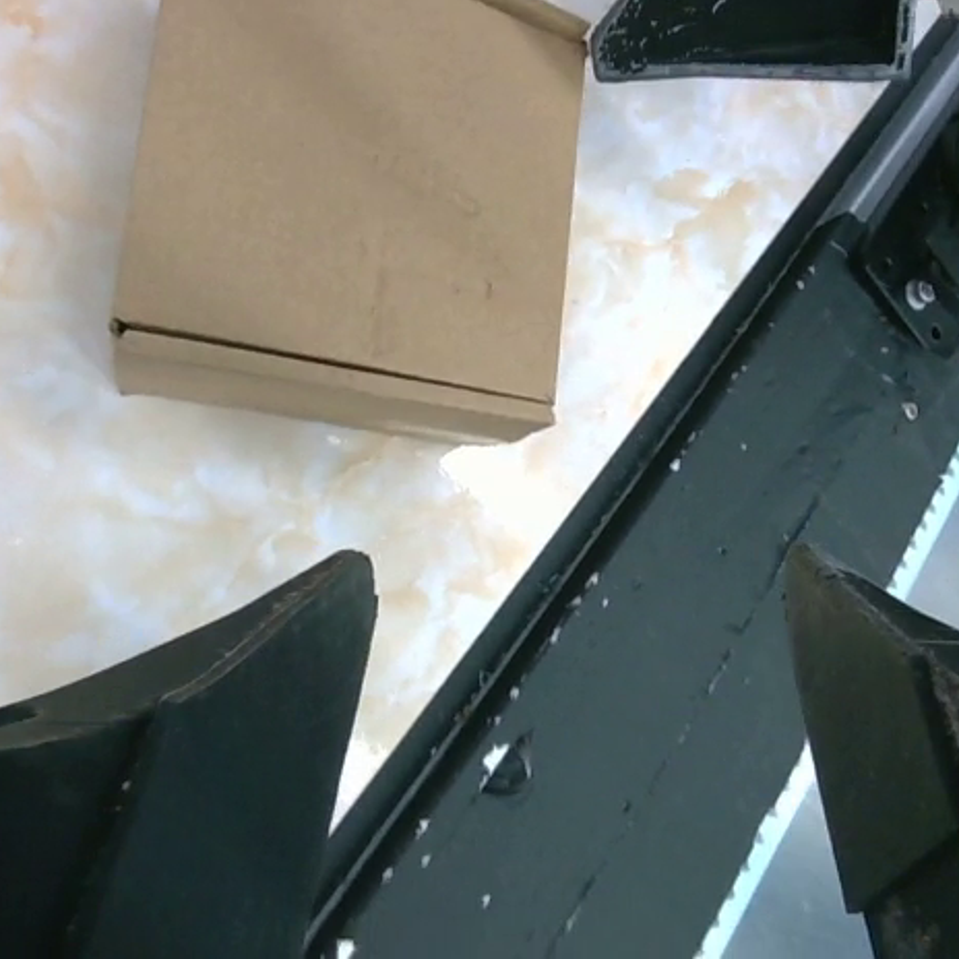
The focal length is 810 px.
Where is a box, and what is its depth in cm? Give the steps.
Pixel: (346, 236)
Edge pixels: (136, 175), (568, 214)
Size in pixels = sqrt((568 - 136)^2 + (214 - 175)^2) = 434 px
Physical size ≈ 10.1 cm
Distance from the camera = focal length * physical size / size in pixels = 810 * 10.1 / 434 = 18.9 cm
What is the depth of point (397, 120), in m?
0.191
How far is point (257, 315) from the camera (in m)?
0.171
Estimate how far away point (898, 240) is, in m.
0.356
